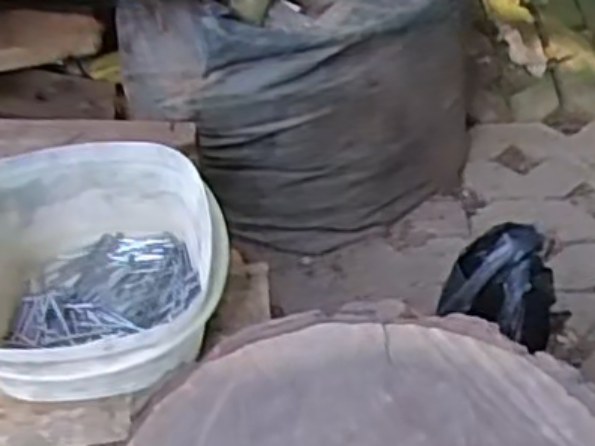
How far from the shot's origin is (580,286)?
999 millimetres

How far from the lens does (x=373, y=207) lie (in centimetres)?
103.0

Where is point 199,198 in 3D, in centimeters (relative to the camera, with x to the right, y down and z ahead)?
(-6.5, -1.6, 61.5)

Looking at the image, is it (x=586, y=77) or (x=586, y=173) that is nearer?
(x=586, y=173)

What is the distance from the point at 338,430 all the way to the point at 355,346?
0.166 feet

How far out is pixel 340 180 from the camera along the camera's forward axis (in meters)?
0.98

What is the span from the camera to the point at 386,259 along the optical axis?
3.382 feet

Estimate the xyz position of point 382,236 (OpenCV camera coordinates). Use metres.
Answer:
(0.096, 0.015, 1.047)

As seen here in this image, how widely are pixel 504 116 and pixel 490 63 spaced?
0.11 metres

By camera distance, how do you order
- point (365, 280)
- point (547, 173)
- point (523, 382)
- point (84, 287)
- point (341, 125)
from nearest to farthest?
point (523, 382) → point (84, 287) → point (341, 125) → point (365, 280) → point (547, 173)

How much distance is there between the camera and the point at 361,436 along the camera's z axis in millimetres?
442

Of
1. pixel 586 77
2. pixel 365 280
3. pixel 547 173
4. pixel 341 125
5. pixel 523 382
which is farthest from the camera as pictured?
pixel 586 77

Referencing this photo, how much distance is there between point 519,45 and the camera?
1.31 meters

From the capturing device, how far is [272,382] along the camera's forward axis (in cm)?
46.8

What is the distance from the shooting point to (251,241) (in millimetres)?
1004

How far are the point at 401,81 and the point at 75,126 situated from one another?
0.32 metres

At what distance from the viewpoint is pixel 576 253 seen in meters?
1.03

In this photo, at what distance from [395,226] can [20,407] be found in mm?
555

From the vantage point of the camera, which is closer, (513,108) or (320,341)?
(320,341)

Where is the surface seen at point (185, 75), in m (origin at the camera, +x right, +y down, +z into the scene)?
(-0.108, -0.142, 0.905)

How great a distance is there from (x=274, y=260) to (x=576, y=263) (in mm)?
335

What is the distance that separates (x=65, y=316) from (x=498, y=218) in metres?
0.60

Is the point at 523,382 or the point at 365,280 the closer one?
the point at 523,382
